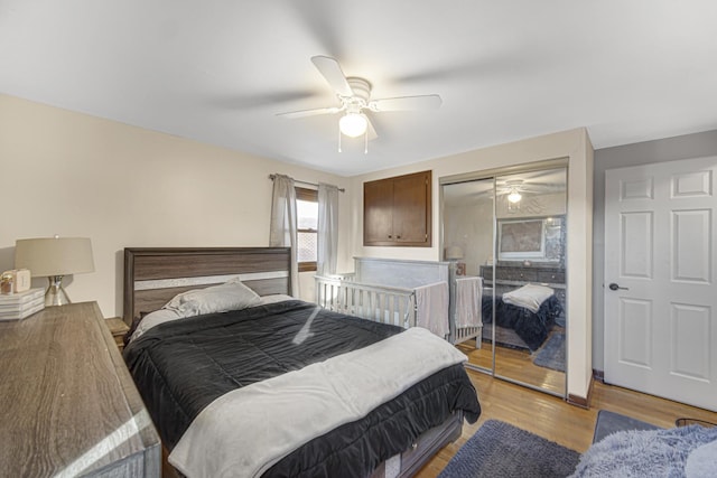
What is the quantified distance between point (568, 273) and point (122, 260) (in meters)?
3.87

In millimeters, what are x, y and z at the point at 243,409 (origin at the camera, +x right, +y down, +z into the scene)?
(-478, 709, 1256)

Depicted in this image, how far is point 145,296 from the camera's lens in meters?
2.57

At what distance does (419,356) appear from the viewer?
72.5 inches

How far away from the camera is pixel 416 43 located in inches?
59.6

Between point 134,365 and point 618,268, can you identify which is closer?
point 134,365

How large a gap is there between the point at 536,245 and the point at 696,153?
1.50m

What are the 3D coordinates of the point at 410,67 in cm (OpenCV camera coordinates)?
(30, -98, 172)

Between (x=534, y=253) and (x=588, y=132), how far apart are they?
1166mm

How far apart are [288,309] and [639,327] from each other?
3.34 m

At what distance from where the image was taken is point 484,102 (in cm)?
213

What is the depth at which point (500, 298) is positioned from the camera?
3209 mm

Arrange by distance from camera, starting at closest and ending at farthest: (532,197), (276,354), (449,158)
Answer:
(276,354)
(532,197)
(449,158)

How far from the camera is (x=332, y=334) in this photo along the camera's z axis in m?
2.29

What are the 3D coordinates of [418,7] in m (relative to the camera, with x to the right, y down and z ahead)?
(0.26, -0.99, 1.29)

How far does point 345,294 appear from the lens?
3.53 meters

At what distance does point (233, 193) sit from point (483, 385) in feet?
10.7

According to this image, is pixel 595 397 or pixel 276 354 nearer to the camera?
pixel 276 354

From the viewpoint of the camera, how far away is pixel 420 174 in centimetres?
371

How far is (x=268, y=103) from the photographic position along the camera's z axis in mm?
2191

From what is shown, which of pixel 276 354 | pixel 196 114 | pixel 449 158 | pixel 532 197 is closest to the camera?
pixel 276 354

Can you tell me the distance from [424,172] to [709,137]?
8.10 ft

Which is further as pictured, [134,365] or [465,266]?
[465,266]
